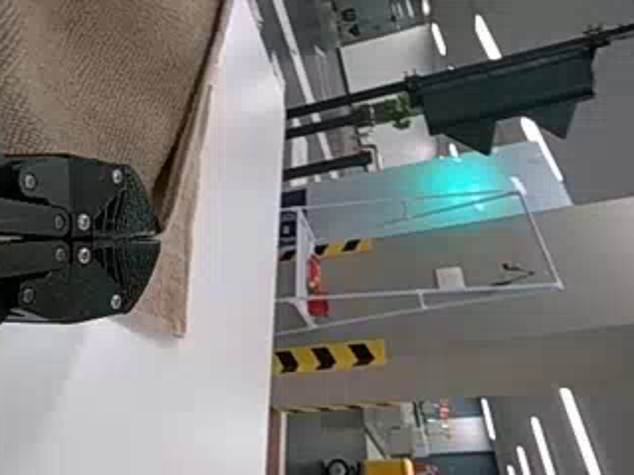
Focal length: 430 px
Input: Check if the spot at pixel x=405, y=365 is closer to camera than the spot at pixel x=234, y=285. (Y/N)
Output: N
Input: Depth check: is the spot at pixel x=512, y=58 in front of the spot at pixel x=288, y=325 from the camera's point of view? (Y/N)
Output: Y
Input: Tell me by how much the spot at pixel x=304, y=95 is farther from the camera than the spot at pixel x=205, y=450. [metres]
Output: The spot at pixel x=304, y=95 is 5.65 m farther back.
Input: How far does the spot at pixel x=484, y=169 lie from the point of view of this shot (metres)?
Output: Roughly 2.65 m.
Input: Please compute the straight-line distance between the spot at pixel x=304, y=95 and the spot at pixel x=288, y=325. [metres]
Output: Just about 4.48 m.
